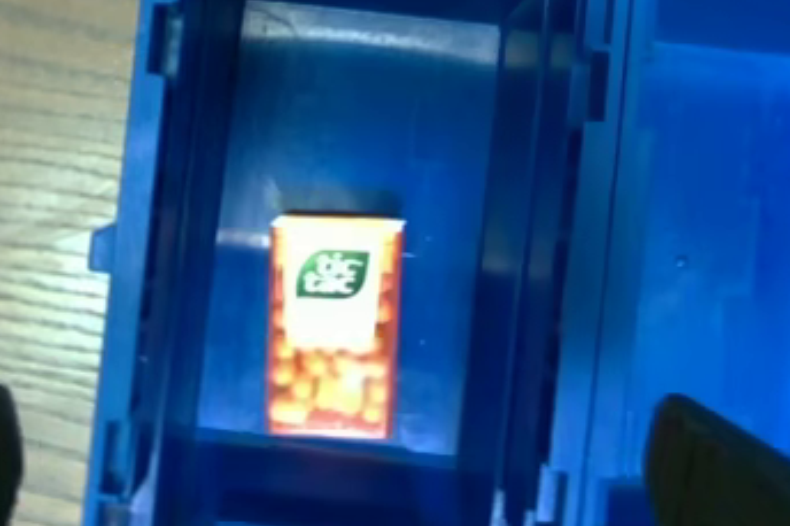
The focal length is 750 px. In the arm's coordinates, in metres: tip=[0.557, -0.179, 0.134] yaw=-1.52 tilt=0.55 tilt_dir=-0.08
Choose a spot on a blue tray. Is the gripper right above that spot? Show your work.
Blue tray: at (696, 120)
Going straight down, the gripper lands at: (313, 330)
Offset right in the picture ≈ 0.115 m
Offset up in the picture ≈ 0.059 m
Picture right, in the arm's axes = (cos(yaw), sin(yaw)) = (cos(-1.52), sin(-1.52)) = (0.051, -0.999)
Picture up, in the arm's axes = (-sin(yaw), cos(yaw)) = (0.999, 0.051)
Move = offset right × picture right + offset up × picture up = 0.115 × (0.051, -0.999) + 0.059 × (0.999, 0.051) = (0.065, -0.112) m
New position = tip + move = (0.557, -0.179) + (0.065, -0.112) = (0.622, -0.291) m
Distance to move = √(0.065² + (-0.112)²) = 0.129 m
Lined up (within 0.02 m)? 0.129 ≥ 0.02, so no
